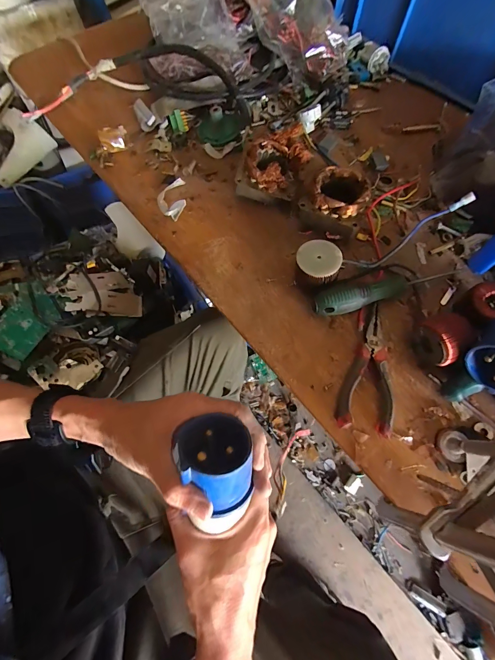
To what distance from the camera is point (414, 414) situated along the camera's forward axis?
12.90 inches

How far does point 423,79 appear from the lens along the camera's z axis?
54.3cm

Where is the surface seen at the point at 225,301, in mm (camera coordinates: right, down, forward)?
(-28, -35, 383)

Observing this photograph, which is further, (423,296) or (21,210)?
(21,210)

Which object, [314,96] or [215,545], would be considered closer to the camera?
[215,545]

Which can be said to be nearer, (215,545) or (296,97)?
(215,545)

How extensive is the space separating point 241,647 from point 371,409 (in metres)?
0.23

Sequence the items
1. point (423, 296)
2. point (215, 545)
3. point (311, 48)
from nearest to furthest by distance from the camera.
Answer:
point (215, 545) < point (423, 296) < point (311, 48)

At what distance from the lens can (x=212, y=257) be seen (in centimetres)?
40.8

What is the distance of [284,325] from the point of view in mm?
372

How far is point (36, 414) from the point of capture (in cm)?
28.5

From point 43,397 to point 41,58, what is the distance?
714mm

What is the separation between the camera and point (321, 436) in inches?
39.41

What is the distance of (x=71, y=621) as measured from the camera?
1.008 ft

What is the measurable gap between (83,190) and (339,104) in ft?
2.94

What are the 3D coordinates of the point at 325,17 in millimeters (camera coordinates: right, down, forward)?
(135, -544, 534)

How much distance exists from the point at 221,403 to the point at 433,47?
2.213 ft

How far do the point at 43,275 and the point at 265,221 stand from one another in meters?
0.51

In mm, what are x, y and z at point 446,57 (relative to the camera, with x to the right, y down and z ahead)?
(327, -447, 505)

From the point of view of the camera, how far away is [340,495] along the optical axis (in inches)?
37.01

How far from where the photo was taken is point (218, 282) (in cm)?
39.4

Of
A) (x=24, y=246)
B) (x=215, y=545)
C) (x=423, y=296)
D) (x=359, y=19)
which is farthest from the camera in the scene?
(x=24, y=246)

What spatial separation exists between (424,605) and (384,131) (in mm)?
1150
